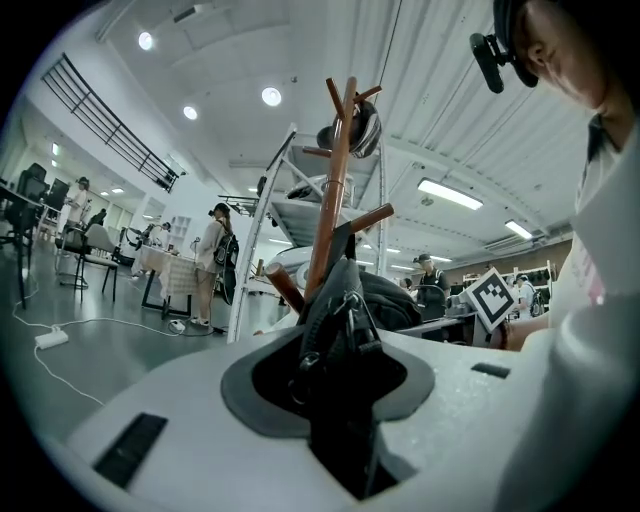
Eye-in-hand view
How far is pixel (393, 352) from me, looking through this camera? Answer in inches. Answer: 2.5 inches
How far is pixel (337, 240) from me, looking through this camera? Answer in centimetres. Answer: 19.1 centimetres
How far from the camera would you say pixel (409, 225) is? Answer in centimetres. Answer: 338.4 centimetres
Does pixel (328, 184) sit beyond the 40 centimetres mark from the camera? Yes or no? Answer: No
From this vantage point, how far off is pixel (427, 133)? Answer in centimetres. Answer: 128.4 centimetres
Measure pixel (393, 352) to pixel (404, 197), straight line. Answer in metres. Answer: 3.113 metres
